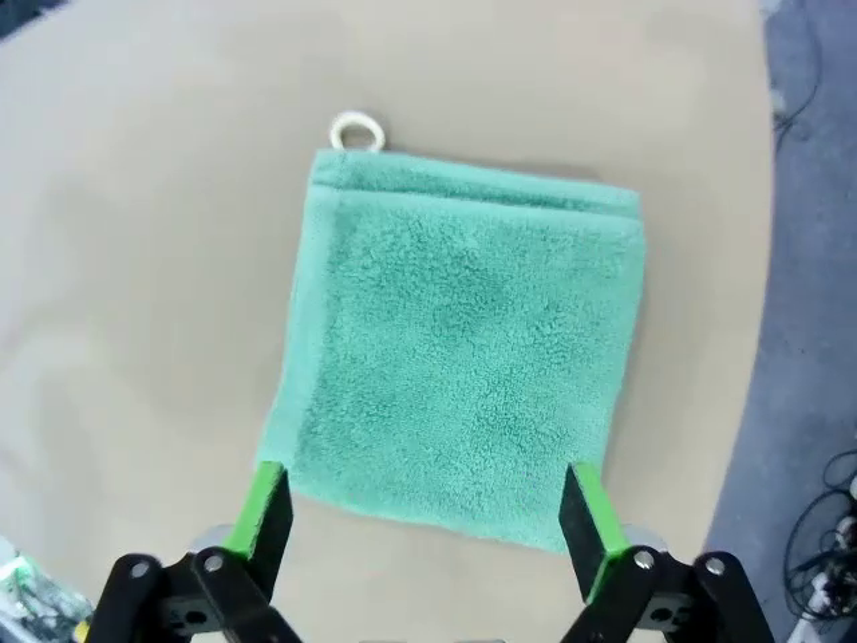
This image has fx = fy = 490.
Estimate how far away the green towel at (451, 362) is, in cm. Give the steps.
Actual size ≈ 17.9 cm
Edge pixels: (422, 522), (488, 170)
Apparent size = √((488 - 422)² + (522 - 170)²) = 358 px
Distance from the camera = focal length × actual size / apparent size = 490 × 17.9 / 358 = 24.5 cm
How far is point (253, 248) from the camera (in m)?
0.266
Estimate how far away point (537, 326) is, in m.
0.214
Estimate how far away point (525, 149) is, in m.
0.229
